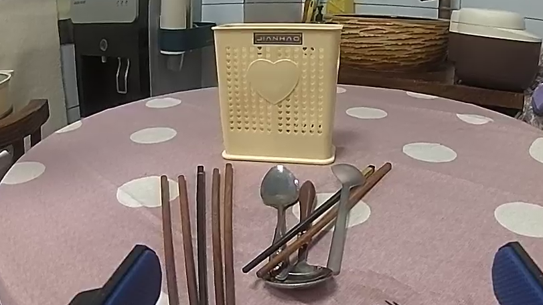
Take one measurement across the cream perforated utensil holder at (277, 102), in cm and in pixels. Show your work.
True size ≈ 13.1 cm
Opposite edges: (218, 92), (335, 94)
Size in the image = sqrt((335 - 218)^2 + (94 - 92)^2) = 117 px
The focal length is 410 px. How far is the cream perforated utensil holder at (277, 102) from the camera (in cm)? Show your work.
Distance = focal length * true size / size in the image = 410 * 13.1 / 117 = 45.9 cm
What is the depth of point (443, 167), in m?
0.469
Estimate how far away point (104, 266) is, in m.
0.264
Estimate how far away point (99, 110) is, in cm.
115.9
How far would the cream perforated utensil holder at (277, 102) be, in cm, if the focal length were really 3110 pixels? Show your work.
Distance = focal length * true size / size in the image = 3110 * 13.1 / 117 = 348.2 cm
